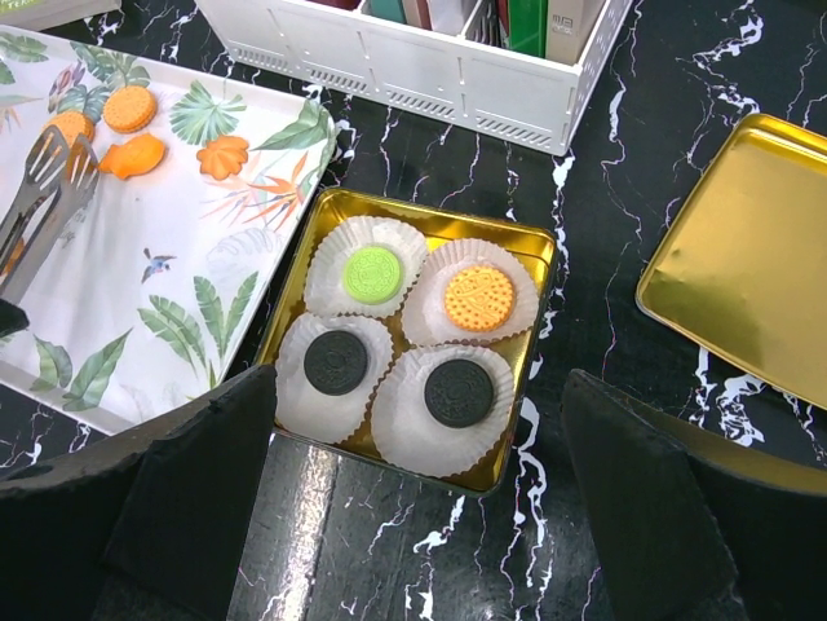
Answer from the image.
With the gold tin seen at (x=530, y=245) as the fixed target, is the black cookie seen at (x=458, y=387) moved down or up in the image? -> Up
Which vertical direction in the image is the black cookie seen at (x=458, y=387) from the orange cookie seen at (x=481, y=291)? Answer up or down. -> Down
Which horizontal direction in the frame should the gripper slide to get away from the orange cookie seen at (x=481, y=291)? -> Left
